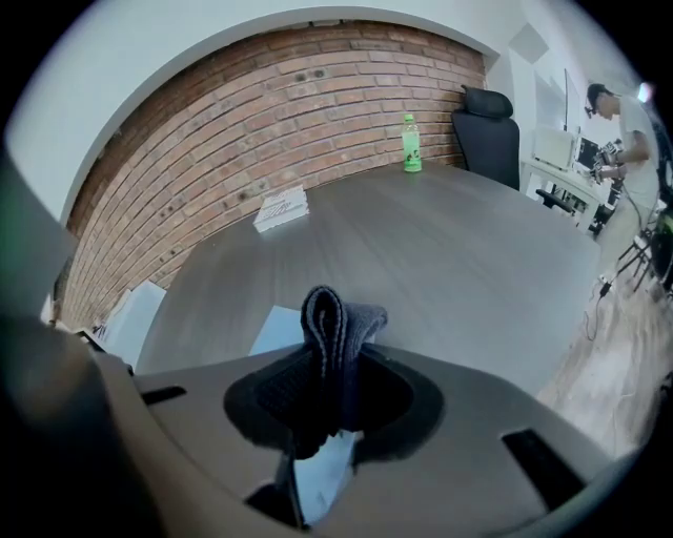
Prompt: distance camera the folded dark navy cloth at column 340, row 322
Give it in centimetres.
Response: 9.6 cm

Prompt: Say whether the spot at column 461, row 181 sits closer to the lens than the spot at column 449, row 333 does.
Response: no

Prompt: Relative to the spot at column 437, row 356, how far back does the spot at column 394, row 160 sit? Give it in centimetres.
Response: 50.4 cm

